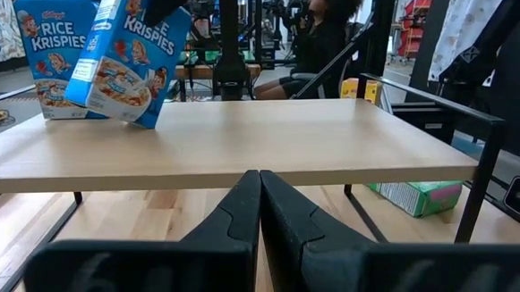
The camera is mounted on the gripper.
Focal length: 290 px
Along the approach direction, how far must the gripper still advance to reach the green box @ (423, 198)? Answer: 21.7 centimetres
Teleop check: in the wrist view, should I jog up or down to line up with the green box @ (423, 198), and how far? Answer: 14.6 centimetres down
What two moves in the plane normal to the approach direction would put the TCP in line with the blue cereal box @ (55, 15)? Answer: 18.4 centimetres to the left, 6.8 centimetres up
